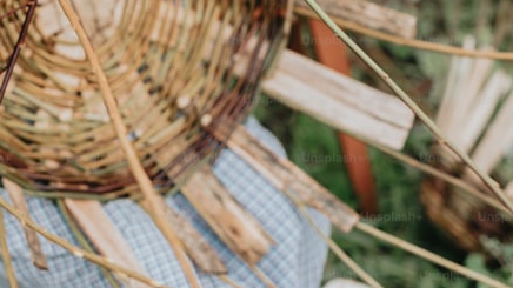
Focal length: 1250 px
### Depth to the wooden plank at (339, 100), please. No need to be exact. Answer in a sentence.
I'd estimate 124 centimeters.

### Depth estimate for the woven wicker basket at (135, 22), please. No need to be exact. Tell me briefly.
Estimated at 127 centimeters.

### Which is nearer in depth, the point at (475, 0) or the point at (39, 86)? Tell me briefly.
The point at (39, 86), I think.

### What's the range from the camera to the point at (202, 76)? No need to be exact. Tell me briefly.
Close to 123 centimeters.

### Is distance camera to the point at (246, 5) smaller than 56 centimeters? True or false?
false

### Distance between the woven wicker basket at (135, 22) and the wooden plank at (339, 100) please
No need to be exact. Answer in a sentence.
They're about 22 centimeters apart.

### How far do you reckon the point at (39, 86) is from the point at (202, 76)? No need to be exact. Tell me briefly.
About 16 centimeters, straight-line.

